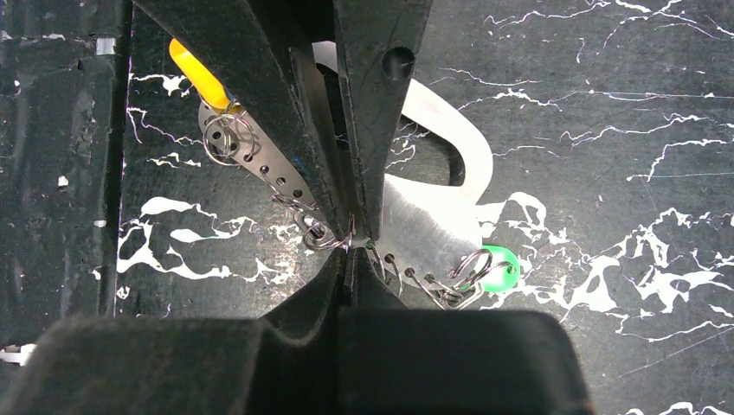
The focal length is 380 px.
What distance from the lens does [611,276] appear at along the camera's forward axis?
0.184 meters

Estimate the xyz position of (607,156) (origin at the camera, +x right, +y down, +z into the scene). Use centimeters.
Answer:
(12.0, -2.8, 18.7)

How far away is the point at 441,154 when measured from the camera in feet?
0.617

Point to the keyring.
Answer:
(433, 216)

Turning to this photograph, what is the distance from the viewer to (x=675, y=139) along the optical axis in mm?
187

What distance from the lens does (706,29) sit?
189 mm

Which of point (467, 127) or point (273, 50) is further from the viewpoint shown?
point (467, 127)

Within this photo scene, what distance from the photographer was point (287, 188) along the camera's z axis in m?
0.166

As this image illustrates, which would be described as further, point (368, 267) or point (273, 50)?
point (368, 267)

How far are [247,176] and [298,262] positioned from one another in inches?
1.97

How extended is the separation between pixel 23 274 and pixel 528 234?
25.8 cm

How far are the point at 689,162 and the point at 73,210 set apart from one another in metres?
0.315

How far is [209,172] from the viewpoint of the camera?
7.47 inches

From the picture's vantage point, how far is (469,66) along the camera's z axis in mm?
190

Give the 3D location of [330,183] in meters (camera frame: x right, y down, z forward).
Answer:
(-0.012, -0.009, 0.123)

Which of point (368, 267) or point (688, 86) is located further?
point (688, 86)

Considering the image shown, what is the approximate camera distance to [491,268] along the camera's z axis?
0.170m

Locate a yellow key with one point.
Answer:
(199, 78)

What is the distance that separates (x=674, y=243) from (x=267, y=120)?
0.663 feet

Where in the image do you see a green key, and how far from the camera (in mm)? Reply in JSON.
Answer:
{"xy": [498, 266], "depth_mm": 172}
